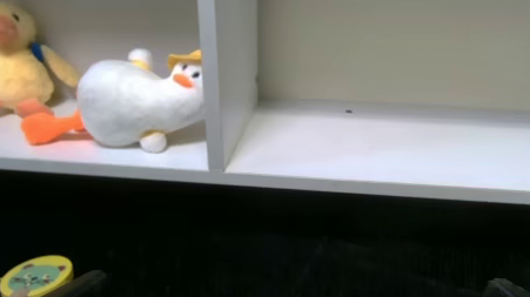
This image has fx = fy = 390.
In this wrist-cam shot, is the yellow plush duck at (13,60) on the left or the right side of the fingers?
left
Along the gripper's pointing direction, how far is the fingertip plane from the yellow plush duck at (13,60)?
approximately 307 millimetres
